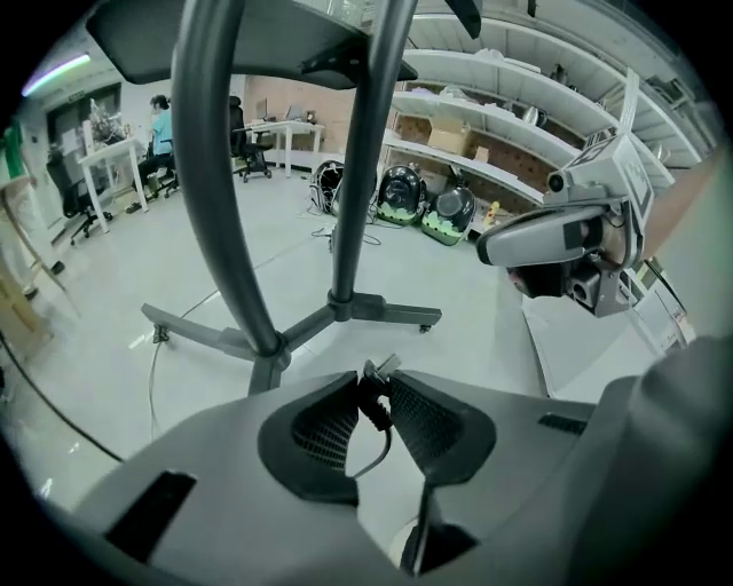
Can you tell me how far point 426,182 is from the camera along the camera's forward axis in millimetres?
1231

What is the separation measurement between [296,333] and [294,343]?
21 millimetres

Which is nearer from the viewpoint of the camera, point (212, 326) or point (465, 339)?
point (212, 326)

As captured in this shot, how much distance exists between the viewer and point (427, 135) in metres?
1.47

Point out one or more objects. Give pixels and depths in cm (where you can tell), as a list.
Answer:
- cable (375, 408)
- screen stand (357, 171): 21.9 cm

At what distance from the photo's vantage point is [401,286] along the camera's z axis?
2.364ft

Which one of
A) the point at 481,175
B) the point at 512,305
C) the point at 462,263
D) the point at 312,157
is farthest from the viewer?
the point at 312,157

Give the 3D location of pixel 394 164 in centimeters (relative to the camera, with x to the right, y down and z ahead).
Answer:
(29.1, -147.6, 178.7)

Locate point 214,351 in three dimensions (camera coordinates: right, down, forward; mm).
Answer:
(-419, 171, 363)

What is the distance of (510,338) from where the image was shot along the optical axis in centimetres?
60.4

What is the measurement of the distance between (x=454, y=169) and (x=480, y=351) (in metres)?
1.16

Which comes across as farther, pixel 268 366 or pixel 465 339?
pixel 465 339

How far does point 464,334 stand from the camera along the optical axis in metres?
0.58

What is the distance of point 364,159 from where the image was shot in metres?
0.21

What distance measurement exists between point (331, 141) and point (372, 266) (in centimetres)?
251.7

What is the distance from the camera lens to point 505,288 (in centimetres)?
89.3

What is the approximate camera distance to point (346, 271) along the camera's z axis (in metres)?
0.34

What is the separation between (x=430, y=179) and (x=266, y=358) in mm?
1515
